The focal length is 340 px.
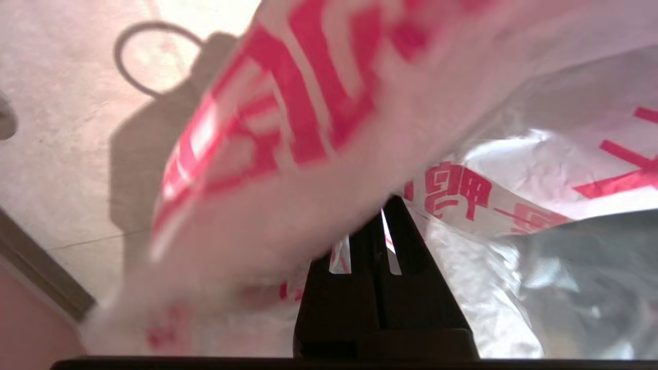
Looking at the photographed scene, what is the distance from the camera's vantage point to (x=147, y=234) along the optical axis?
43.4cm

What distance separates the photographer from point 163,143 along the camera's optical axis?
0.360 meters

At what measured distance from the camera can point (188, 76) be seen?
1.048 ft

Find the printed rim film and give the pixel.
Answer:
[462, 195]

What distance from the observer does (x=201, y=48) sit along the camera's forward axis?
0.305 m

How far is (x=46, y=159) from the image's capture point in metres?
0.372

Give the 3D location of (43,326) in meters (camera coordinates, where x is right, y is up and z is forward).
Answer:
(-0.376, -0.181, 0.435)

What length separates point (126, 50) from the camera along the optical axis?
0.307 m

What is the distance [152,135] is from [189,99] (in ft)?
0.205

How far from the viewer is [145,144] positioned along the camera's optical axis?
36.0cm

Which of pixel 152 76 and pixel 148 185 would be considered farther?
pixel 148 185

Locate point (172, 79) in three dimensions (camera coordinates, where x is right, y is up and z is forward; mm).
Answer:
(-152, 105, 322)

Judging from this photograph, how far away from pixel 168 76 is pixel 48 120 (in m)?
0.146

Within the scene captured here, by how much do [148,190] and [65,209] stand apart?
117 mm

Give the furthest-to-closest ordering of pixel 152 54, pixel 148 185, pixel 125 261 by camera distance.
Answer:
pixel 125 261 > pixel 148 185 > pixel 152 54

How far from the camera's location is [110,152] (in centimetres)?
36.6

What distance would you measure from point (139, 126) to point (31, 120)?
113 millimetres

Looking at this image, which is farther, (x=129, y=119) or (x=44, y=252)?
(x=44, y=252)
